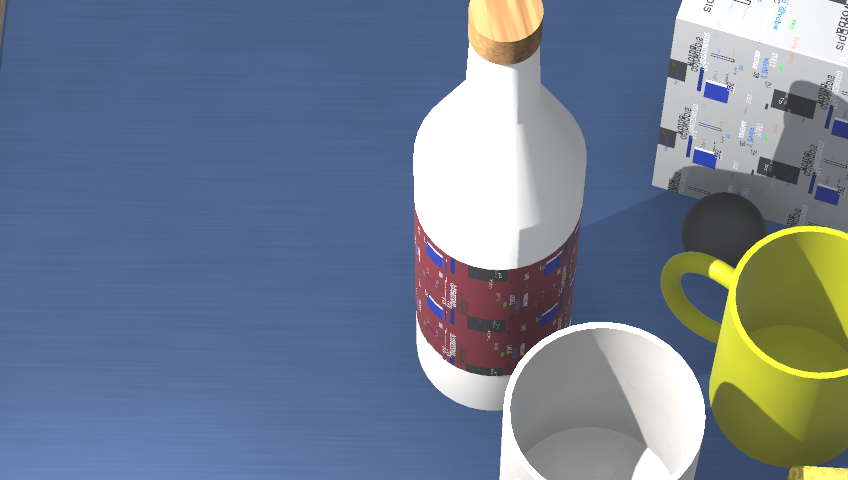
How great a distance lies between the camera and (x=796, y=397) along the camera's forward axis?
3.959ft

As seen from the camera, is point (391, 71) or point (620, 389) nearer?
point (620, 389)

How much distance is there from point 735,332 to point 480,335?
118mm

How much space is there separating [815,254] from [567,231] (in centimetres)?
14.8

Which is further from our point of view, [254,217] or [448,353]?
[254,217]

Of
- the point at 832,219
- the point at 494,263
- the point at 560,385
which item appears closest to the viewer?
the point at 494,263

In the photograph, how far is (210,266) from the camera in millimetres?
1331

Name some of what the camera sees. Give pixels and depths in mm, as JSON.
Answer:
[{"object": "mug", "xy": [791, 329], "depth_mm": 1308}]

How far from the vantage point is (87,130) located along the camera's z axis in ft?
4.493

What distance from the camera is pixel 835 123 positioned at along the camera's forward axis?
1243mm

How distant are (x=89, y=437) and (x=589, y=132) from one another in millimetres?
305

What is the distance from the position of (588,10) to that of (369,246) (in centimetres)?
18.4

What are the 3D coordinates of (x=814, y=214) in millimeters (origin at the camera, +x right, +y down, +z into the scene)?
(197, -13, 1321)

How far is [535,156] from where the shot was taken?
1.109 m

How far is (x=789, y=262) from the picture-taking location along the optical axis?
1249 millimetres

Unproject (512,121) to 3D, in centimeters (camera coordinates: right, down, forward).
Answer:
(3.7, -4.9, 109.1)

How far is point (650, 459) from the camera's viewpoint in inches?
50.19

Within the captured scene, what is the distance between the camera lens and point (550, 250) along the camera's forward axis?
1160mm
